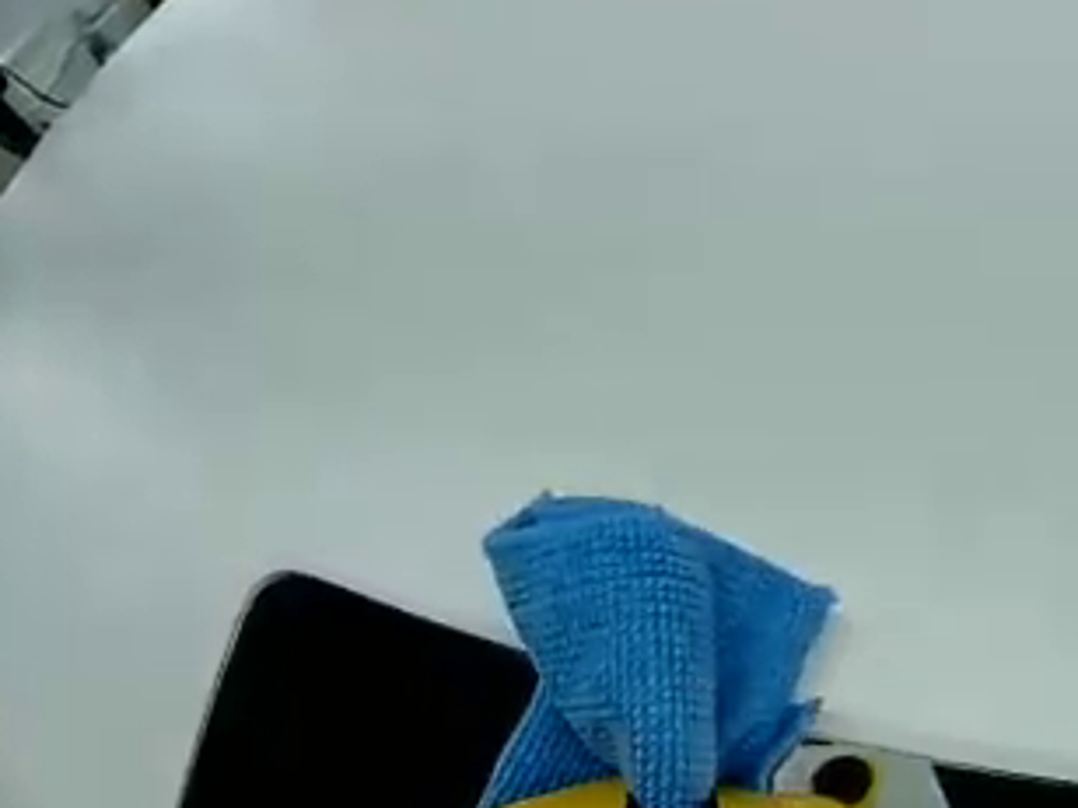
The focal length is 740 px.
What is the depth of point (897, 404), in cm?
15.7
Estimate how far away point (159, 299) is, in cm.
26.3
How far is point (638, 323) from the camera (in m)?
0.185
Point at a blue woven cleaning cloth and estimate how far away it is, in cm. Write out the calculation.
Pixel: (666, 638)
Endpoints: (629, 789), (669, 515)
Span in pixels = √((669 - 629)² + (789 - 515)²) = 277 px
Actual span ≈ 4.2 cm
Depth = focal length × actual span / span in pixels = 740 × 4.2 / 277 = 11.2 cm
